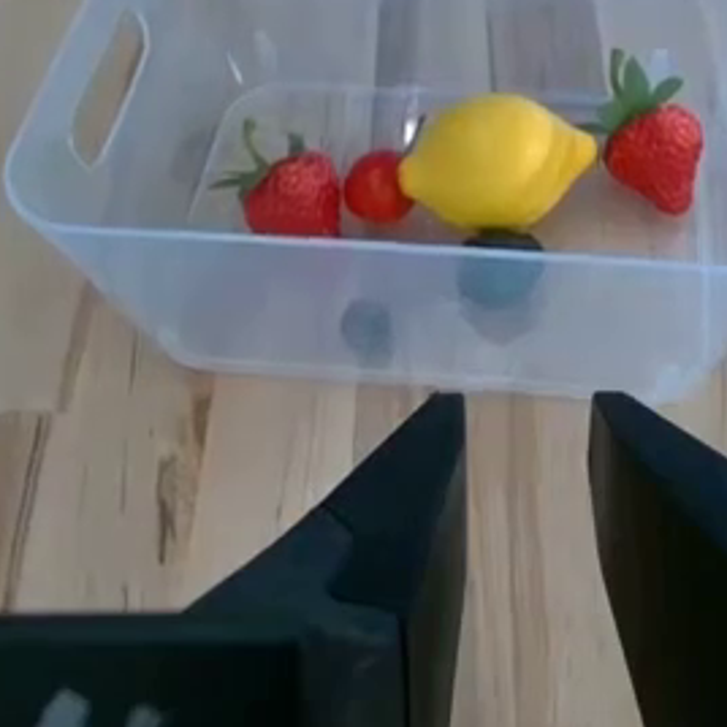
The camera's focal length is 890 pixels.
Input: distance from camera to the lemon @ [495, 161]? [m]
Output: 0.269 m
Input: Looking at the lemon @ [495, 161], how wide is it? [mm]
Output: 49 mm
